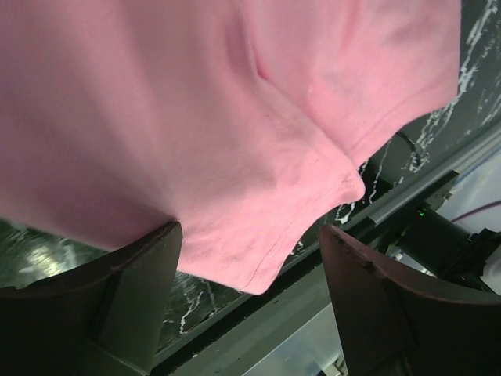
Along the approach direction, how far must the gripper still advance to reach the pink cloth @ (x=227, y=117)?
2.6 centimetres.
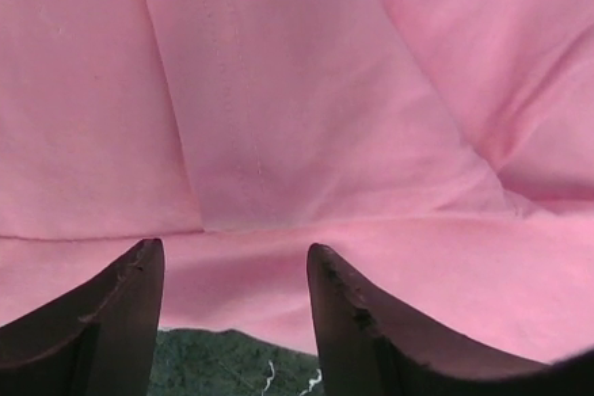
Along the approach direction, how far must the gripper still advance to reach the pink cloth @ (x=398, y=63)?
5.1 centimetres.
